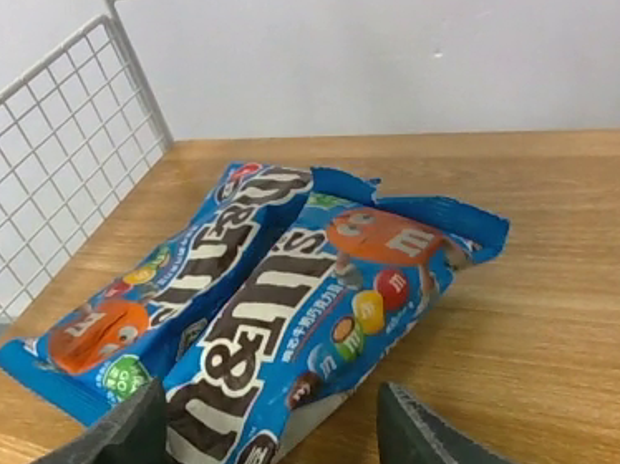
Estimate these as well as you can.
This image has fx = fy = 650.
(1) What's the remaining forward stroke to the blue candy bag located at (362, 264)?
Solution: 3.3cm
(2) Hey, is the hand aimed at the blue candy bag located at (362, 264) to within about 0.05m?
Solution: yes
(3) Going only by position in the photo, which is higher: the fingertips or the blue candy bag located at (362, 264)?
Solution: the blue candy bag located at (362, 264)
